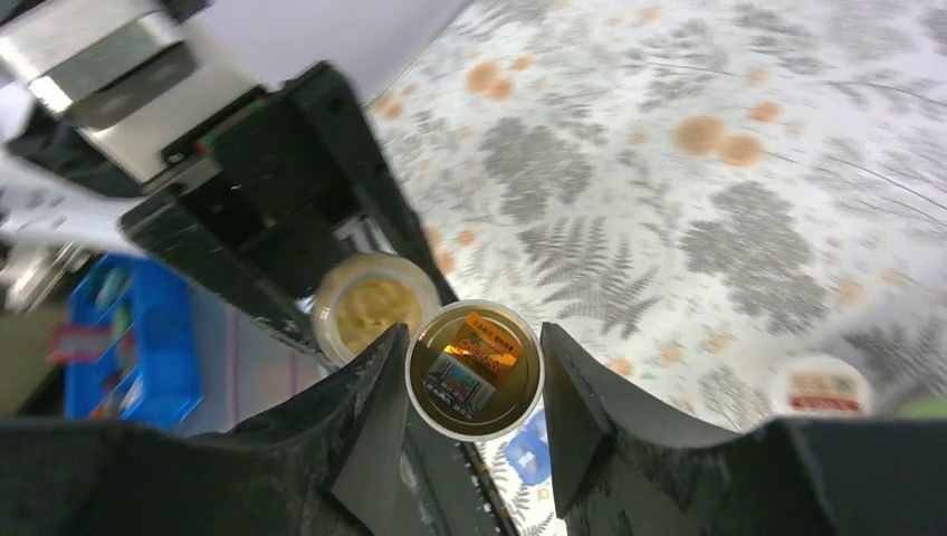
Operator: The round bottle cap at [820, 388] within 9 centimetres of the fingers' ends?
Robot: No
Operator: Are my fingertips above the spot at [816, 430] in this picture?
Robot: Yes
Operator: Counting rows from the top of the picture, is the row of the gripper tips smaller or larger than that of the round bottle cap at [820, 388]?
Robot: Smaller
